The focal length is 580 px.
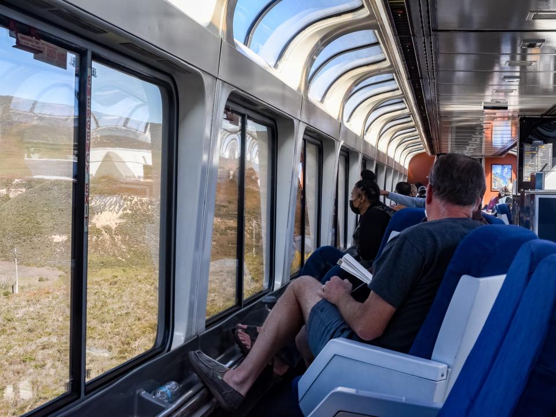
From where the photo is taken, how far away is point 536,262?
1448 mm

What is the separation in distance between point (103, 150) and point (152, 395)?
1.40 m

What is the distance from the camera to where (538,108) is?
10078 millimetres

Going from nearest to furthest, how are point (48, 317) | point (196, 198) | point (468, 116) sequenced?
point (48, 317) < point (196, 198) < point (468, 116)

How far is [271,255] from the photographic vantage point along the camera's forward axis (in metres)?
5.95

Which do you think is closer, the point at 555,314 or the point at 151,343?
the point at 555,314

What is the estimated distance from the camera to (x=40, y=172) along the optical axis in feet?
8.07

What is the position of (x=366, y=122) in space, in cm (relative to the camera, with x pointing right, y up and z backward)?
(167, 163, -1095)

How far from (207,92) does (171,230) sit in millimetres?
899

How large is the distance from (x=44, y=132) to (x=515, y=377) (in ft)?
6.79

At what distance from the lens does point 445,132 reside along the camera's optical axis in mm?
14422

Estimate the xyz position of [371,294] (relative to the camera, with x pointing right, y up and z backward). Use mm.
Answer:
(391, -359, -2412)

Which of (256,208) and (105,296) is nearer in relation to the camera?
(105,296)

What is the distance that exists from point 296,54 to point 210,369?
3.76 metres

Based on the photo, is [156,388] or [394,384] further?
[156,388]

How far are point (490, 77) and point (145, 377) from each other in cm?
621

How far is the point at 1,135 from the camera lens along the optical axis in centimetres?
223

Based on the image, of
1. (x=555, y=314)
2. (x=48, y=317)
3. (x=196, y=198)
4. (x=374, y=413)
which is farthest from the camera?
(x=196, y=198)

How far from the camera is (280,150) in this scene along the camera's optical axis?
5.80 metres

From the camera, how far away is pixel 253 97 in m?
4.40

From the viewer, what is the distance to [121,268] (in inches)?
124

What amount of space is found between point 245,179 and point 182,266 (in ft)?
4.64

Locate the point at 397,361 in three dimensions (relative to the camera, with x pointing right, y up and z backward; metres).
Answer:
(0.46, -0.59, -2.22)
